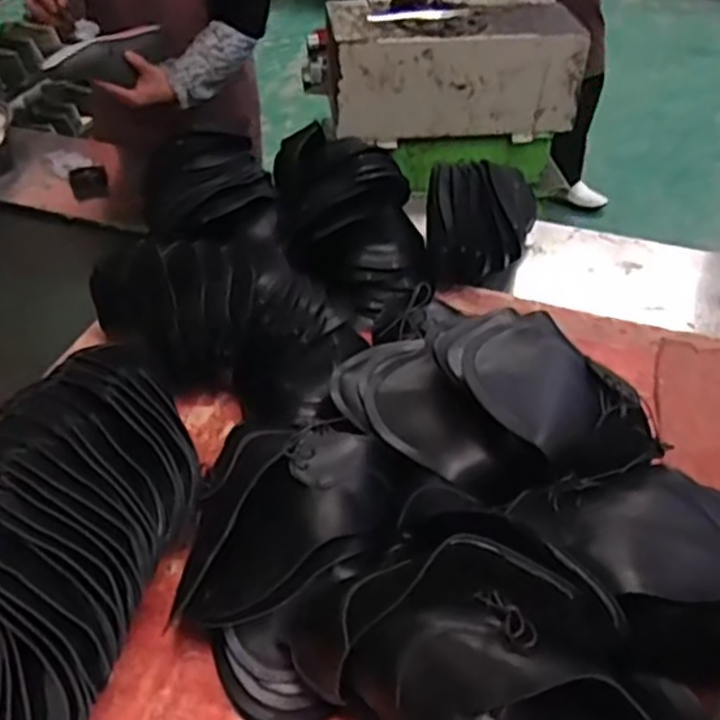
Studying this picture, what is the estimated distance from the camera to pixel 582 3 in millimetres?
2358

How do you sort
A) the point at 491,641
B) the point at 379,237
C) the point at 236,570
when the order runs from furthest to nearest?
the point at 379,237 > the point at 236,570 > the point at 491,641

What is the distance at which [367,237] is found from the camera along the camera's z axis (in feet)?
3.520

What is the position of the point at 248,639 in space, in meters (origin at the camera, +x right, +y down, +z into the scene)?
(-0.104, 0.259, 0.706)

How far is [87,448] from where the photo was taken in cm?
73.4

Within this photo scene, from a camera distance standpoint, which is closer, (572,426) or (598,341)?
(572,426)

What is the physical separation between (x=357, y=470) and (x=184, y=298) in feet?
0.977

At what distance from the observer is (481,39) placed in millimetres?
1301

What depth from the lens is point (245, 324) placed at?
0.878m

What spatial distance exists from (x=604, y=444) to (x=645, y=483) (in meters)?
0.052

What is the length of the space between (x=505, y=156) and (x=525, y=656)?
111.6 centimetres

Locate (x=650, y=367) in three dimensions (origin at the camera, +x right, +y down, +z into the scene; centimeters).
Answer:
(39.6, 1.1, 103.4)

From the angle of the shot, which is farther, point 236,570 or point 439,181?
point 439,181

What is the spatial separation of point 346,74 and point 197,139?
319mm

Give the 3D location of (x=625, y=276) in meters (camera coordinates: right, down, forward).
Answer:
(0.425, -0.133, 1.213)

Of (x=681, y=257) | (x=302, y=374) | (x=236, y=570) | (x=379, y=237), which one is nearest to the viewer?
(x=236, y=570)

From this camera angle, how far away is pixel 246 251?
0.955 metres

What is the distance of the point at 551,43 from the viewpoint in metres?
1.329

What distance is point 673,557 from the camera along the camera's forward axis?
658mm

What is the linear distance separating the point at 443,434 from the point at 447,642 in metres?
0.237

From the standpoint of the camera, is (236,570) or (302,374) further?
(302,374)

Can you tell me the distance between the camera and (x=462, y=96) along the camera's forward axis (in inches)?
54.39

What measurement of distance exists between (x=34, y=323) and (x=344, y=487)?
0.668m
